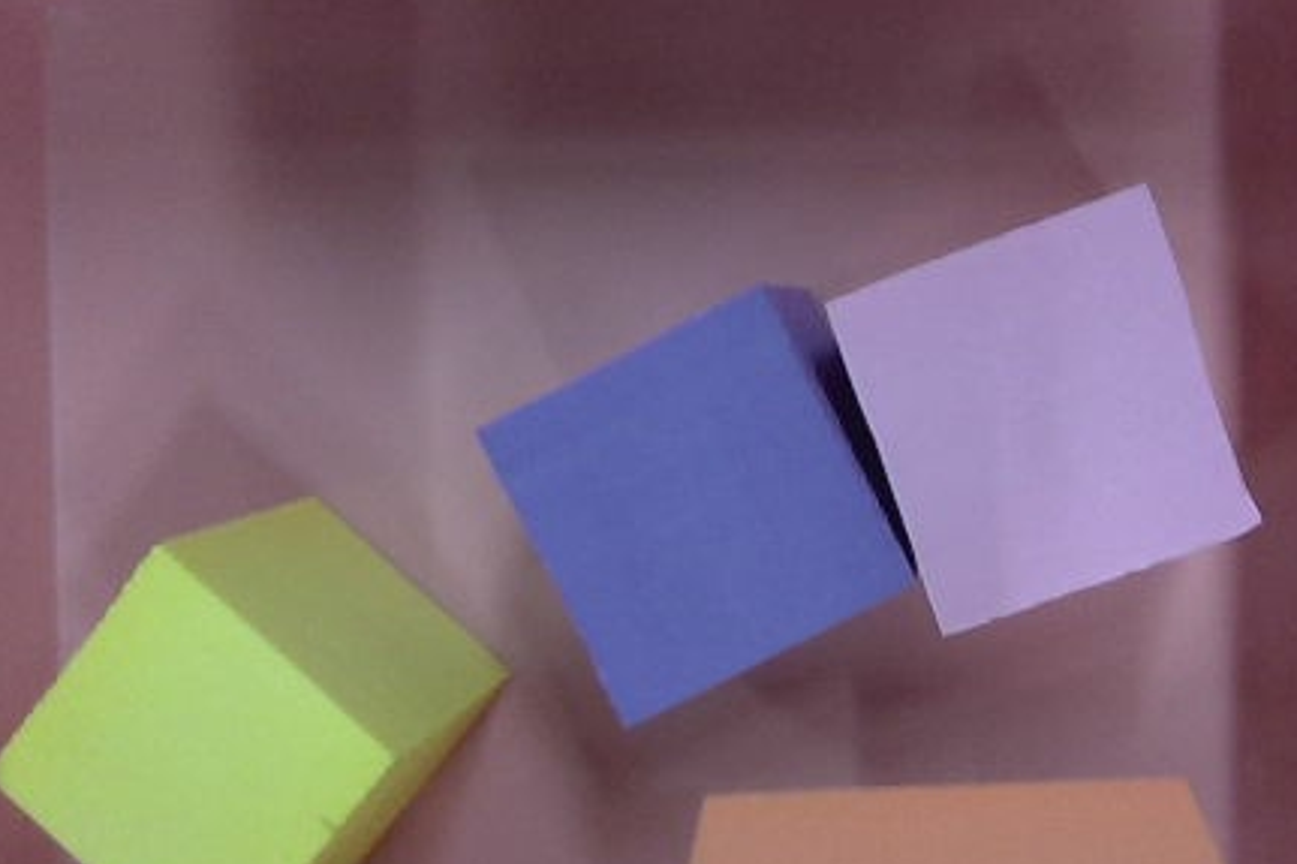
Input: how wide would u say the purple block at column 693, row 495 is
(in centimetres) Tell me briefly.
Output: About 6.3 centimeters.
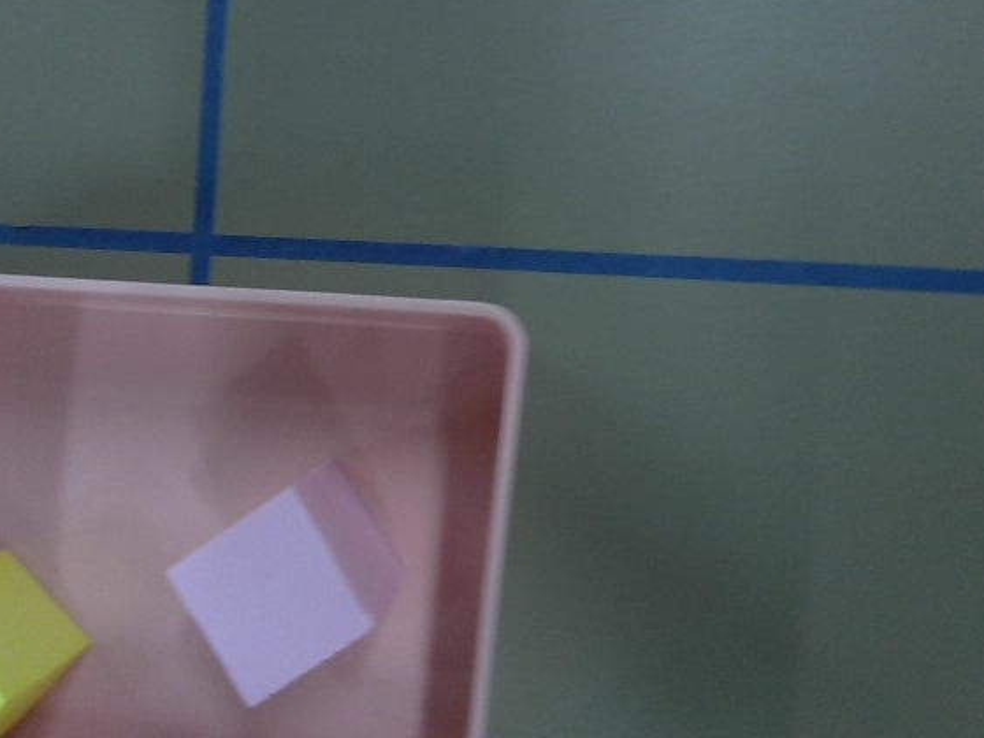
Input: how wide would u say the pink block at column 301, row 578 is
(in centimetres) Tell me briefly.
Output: About 8.2 centimeters.
